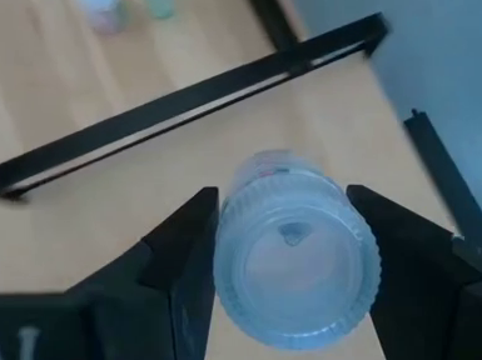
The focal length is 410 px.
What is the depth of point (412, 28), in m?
1.364
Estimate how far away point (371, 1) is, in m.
1.373
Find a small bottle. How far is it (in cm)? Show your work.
Location: (294, 254)
Edges: (248, 334), (337, 185)
Span in the image = √((337 - 248)² + (334 - 185)²) = 174 px
Real span ≈ 3.4 cm
Depth = focal length · real span / span in the image = 410 · 3.4 / 174 = 8.0 cm
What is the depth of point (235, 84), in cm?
19.0
